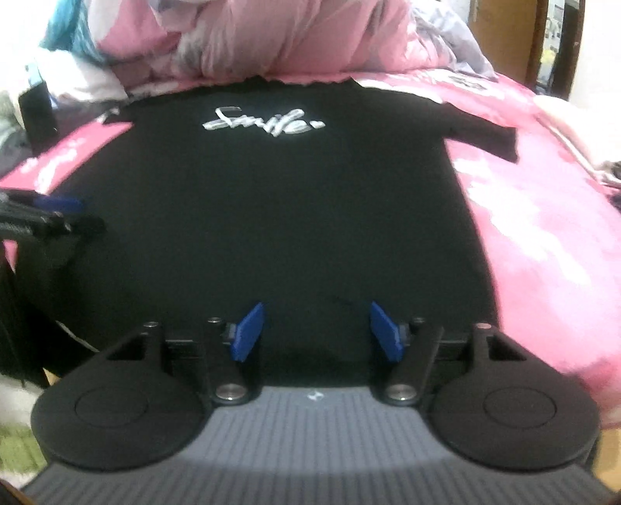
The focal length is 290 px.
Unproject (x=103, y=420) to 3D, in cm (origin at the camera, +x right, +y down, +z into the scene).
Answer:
(-4.3, 3.5, 3.9)

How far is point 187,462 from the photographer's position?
35 millimetres

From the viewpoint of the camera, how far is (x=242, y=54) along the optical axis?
39.3 centimetres

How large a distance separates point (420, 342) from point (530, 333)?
14.2cm

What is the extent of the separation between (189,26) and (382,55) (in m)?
0.39

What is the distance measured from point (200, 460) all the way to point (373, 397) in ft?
0.12

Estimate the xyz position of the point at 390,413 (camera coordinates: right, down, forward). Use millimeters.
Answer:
(15, 33, 49)

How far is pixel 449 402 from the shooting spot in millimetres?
49

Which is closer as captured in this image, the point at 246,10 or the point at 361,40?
the point at 246,10

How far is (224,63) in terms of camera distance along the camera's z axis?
40.4cm

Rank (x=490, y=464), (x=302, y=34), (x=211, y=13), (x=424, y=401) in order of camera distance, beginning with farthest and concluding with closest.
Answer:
(x=302, y=34) > (x=211, y=13) > (x=424, y=401) > (x=490, y=464)

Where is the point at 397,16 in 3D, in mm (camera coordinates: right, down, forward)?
(179, -489, 458)

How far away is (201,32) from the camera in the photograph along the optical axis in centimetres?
35.0

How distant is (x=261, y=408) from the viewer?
0.05m

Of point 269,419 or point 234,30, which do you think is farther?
point 234,30

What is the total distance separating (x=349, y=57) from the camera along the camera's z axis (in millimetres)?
464

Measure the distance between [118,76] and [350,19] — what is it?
483mm

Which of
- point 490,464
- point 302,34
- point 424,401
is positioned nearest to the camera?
point 490,464

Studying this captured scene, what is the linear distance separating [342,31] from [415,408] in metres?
0.54

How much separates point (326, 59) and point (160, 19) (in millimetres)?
307

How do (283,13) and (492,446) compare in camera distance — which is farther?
(283,13)

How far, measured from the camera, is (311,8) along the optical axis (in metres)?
0.35

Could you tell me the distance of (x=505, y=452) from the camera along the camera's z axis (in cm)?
3.3
